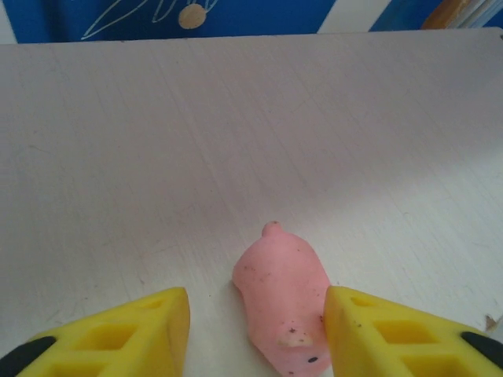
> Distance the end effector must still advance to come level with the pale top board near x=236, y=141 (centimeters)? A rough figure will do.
about 7 cm
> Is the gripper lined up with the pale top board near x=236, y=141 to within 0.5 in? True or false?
false
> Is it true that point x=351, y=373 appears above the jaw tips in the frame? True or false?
false
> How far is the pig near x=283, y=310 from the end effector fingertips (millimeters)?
about 8 mm
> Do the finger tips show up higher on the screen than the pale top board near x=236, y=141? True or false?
false
